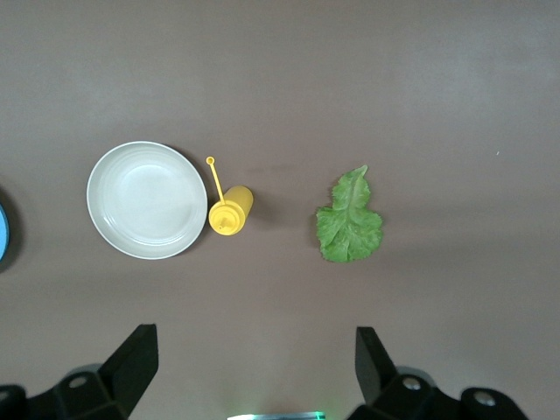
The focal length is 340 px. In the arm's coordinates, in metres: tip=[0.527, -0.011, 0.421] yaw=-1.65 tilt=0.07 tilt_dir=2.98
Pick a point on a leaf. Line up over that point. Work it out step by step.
Leaf: at (348, 227)
Where the gripper would land: (274, 200)
Error right in the image ≈ 0.125 m
Error up in the image ≈ -0.047 m
Image right, in the arm's axes = (cos(yaw), sin(yaw)) = (cos(-1.65), sin(-1.65)) = (-0.079, -0.997)
Image up, in the arm's axes = (-sin(yaw), cos(yaw)) = (0.997, -0.079)
Move = error right * image right + error up * image up = 0.125 * (-0.079, -0.997) + (-0.047) * (0.997, -0.079) = (-0.057, -0.121) m
Goal = tip + move = (0.527, -0.011) + (-0.057, -0.121) = (0.470, -0.132) m
Distance to move = sqrt((-0.057)^2 + (-0.121)^2) = 0.134 m
Already lined up (within 0.02 m)? 0.134 >= 0.02, so no
